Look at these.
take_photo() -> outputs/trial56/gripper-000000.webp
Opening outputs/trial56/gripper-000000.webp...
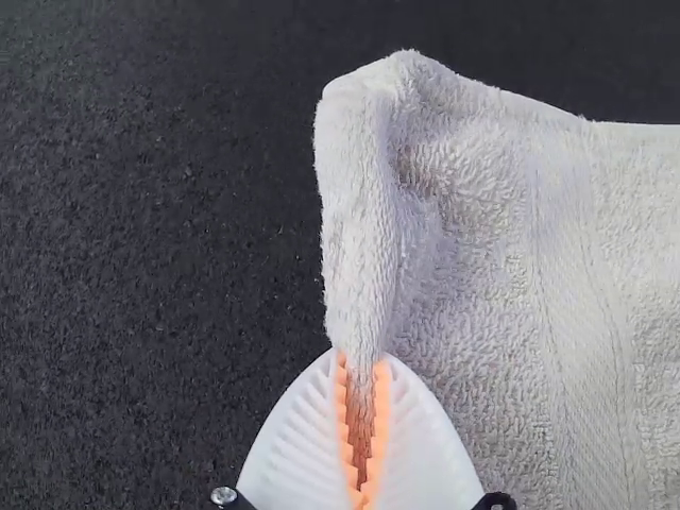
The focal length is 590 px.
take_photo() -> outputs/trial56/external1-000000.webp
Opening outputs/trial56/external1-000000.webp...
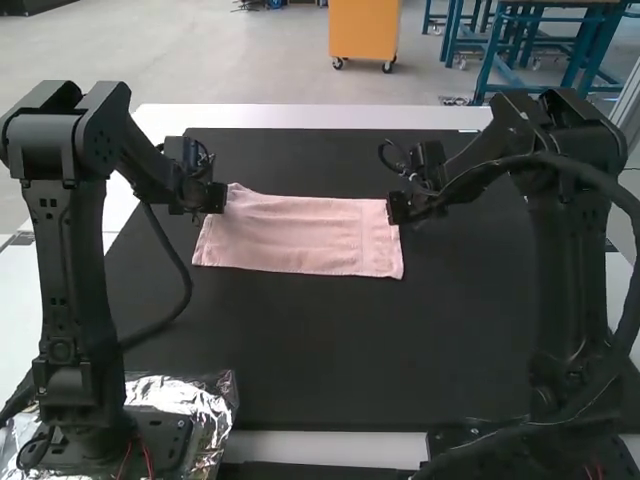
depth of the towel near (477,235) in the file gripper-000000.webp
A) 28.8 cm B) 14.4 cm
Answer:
B
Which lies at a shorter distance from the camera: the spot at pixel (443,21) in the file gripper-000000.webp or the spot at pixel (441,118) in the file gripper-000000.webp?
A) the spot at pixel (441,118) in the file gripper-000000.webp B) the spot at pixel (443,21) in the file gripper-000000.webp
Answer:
A
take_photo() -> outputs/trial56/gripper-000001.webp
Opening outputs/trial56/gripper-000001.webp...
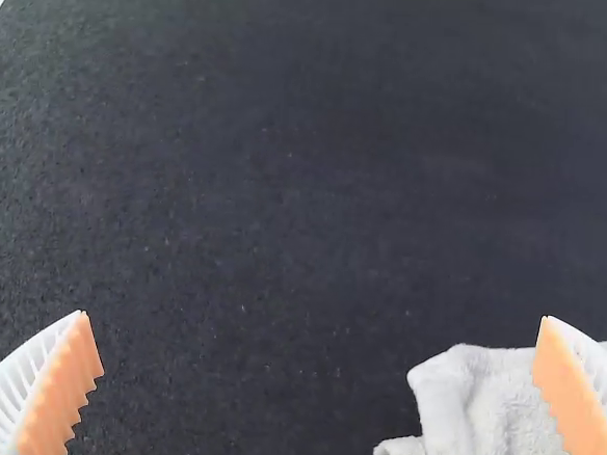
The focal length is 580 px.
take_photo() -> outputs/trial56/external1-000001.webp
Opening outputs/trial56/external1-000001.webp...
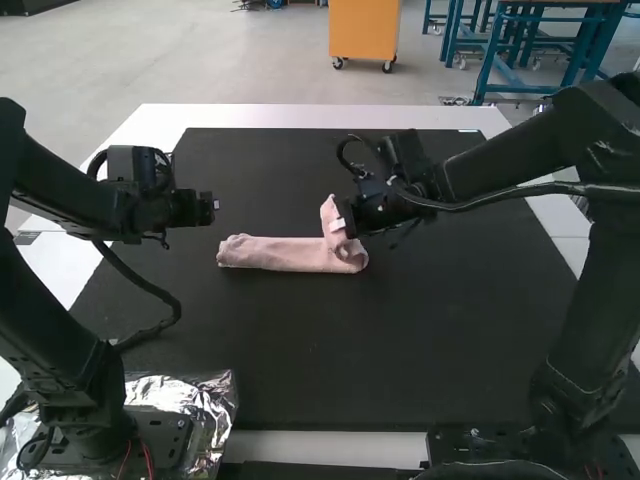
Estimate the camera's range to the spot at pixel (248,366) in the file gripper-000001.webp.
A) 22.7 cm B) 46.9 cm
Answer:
A
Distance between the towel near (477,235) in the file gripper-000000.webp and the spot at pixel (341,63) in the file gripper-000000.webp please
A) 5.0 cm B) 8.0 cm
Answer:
B
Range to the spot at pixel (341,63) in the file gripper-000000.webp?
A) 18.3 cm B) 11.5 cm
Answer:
A
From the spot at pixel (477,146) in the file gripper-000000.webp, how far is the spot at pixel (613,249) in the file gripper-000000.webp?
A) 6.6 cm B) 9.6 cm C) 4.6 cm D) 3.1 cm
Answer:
C
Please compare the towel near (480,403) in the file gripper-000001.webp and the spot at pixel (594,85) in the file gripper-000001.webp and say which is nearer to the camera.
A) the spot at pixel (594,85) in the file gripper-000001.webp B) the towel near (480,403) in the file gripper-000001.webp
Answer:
B
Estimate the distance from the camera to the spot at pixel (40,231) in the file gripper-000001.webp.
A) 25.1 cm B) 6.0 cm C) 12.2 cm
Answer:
A
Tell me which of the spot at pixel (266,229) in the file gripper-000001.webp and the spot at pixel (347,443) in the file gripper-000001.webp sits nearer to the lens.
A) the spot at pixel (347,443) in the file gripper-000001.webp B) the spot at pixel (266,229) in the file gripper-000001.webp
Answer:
A
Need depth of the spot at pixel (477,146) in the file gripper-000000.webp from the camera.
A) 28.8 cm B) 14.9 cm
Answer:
B
